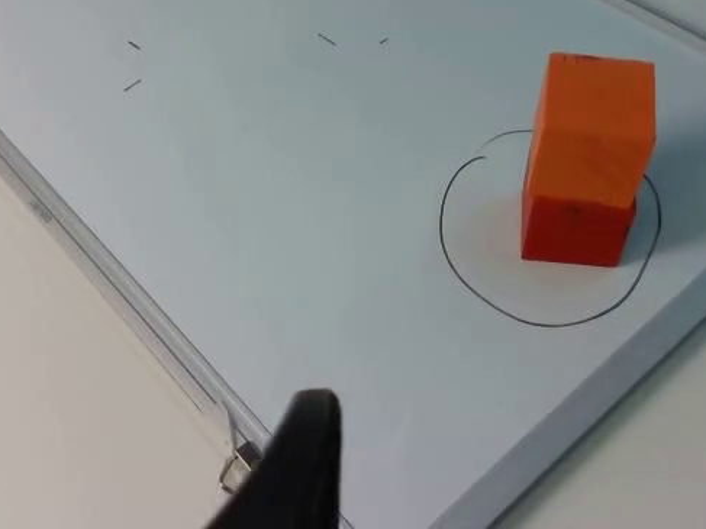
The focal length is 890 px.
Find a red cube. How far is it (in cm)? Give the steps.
Position in the image: (576, 229)
Edges: (523, 227), (625, 234)
Apparent span = sqrt((625 - 523)^2 + (234 - 227)^2) = 102 px
Physical span ≈ 5.1 cm
Distance from the camera = focal length * physical span / apparent span = 890 * 5.1 / 102 = 44.5 cm
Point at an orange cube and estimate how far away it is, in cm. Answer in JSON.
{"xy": [595, 123], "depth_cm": 40.4}
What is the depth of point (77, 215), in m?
0.519
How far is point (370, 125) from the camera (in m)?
0.552
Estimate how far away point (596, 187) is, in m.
0.427
